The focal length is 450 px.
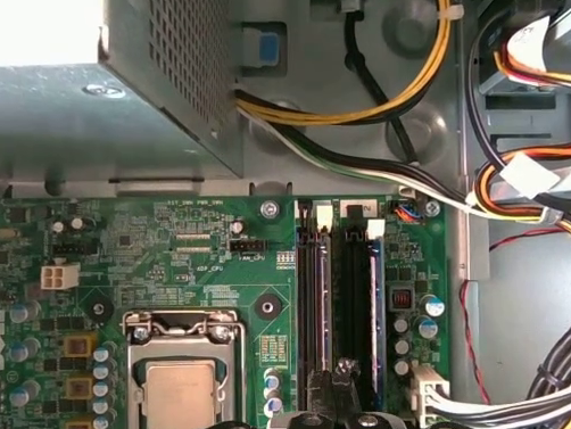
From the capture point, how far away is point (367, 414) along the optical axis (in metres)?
0.112

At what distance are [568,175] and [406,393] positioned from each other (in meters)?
0.110

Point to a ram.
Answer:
(375,295)

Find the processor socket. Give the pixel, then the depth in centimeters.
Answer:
(180,395), 19.4 centimeters

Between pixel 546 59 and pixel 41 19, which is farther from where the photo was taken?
pixel 546 59

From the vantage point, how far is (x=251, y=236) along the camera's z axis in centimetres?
20.2

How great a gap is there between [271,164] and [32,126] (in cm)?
12.0

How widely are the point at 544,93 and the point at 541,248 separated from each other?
0.073 metres

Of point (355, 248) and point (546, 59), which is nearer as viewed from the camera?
point (546, 59)

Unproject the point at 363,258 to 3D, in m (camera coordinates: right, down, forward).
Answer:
(0.033, 0.018, 0.187)

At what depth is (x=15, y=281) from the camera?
0.204 metres

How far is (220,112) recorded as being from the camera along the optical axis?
15.6cm

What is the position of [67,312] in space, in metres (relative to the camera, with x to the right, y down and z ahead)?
(-0.096, 0.043, 0.202)

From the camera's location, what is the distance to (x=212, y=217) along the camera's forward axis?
20.3cm

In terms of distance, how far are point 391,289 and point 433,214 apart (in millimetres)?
38

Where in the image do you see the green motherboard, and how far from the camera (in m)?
[168, 253], 0.203 m

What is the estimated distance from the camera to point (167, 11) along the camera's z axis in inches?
3.65

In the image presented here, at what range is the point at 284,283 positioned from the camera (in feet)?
0.658

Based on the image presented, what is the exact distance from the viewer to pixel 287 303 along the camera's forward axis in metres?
0.200

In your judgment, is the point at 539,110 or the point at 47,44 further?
the point at 539,110
